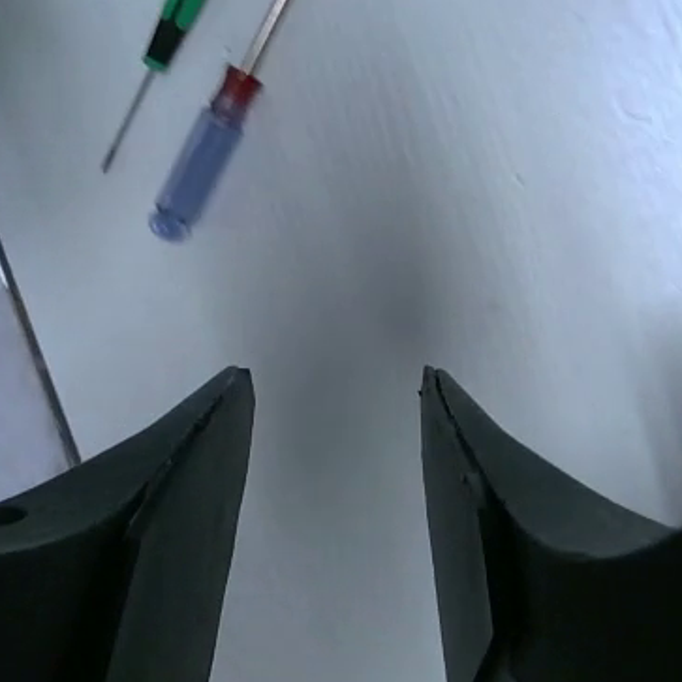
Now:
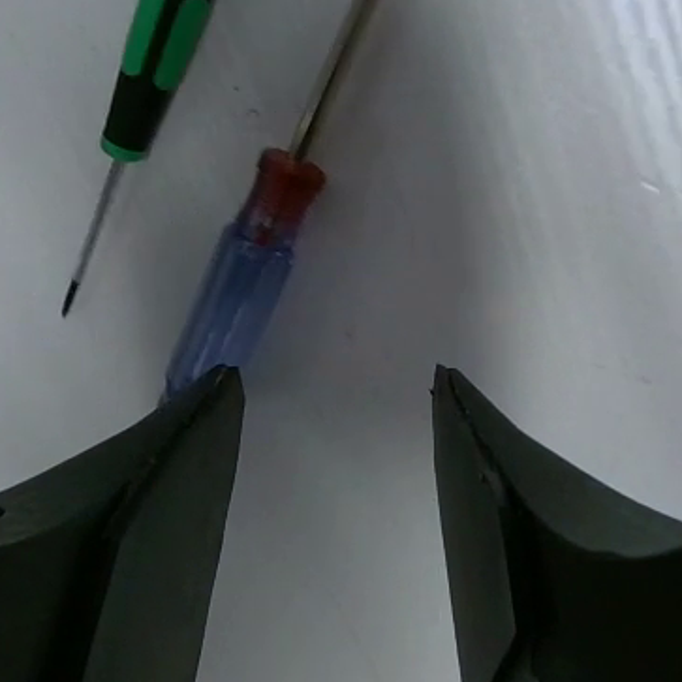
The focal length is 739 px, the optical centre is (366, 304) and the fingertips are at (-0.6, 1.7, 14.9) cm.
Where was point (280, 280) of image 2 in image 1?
[234, 144]
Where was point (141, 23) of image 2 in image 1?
out of view
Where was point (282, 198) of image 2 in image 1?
[237, 94]
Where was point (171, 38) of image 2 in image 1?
out of view
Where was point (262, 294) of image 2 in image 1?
[221, 151]
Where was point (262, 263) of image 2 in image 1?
[221, 129]
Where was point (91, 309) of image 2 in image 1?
[121, 167]
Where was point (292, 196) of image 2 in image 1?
[242, 93]
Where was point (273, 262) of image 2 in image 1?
[229, 132]
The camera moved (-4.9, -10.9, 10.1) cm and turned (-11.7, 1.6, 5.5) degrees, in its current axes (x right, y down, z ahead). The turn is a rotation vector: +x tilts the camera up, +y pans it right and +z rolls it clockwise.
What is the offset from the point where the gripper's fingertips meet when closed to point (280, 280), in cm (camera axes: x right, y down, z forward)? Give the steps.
In image 1: (234, 144)
Lens distortion: small
Without the rotation = (234, 144) rotated by (11.7, -1.6, -5.5) degrees = (179, -9)
Parallax in y = -9 − 280 = -289 px
Pixels from centre = -9 − 304 = -313 px
Depth = (focal length × move down − pixels from centre × move ahead) / parallax = (739 × (-10.9) − (-313) × 10.1) / (-289) = (-8055.1 − (-3161.3)) / (-289) = -4893.8 / (-289) = 16.9 cm
Right of the camera = (x − centre x) × depth / focal length = (280 − 366) × 16.9 / 739 = -2.0 cm
Down from the camera = (y − centre y) × depth / focal length = (280 − 304) × 16.9 / 739 = -0.5 cm
From the fingertips = (right, down, depth) − fingertips = (-2.0, -0.5, 16.9) − (-0.6, 1.7, 14.9) = (-1.4, -2.2, 2.0) cm
Between the fingers? no
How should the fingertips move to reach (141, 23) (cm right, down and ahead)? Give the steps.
In image 1: out of view, so can't triangulate
Depth by eye ≈ 14.6 cm
Right of the camera = (x − centre x) × depth / focal length = (141 − 366) × 14.6 / 739 = -4.4 cm
Down from the camera = (y − centre y) × depth / focal length = (23 − 304) × 14.6 / 739 = -5.6 cm
From the fingertips = (right, down, depth) − fingertips = (-4.4, -5.6, 14.6) − (-0.6, 1.7, 14.9) = (-3.8, -7.3, -0.3) cm
Between the fingers? no
